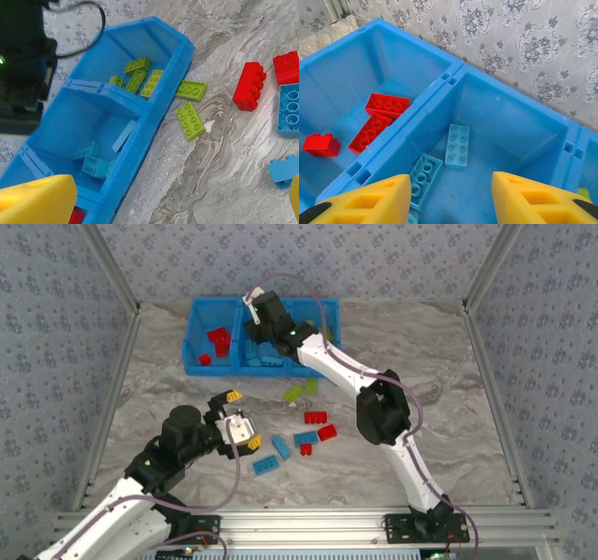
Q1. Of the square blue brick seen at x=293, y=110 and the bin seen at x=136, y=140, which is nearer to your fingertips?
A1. square blue brick

